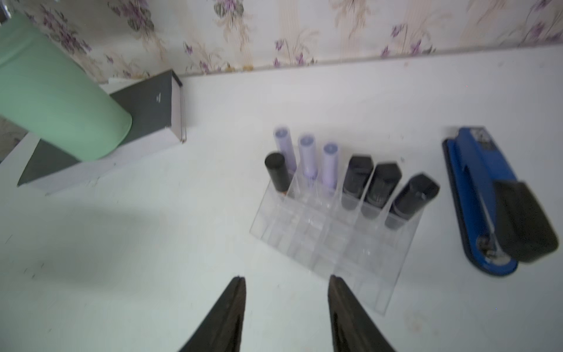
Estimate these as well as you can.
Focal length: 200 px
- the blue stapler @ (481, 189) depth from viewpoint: 20.1 centimeters
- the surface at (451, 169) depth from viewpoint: 24.9 centimeters
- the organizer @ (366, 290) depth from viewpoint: 20.8 centimeters
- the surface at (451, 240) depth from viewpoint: 21.7 centimeters
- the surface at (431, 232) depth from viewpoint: 22.4 centimeters
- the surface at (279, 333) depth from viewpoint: 20.5 centimeters
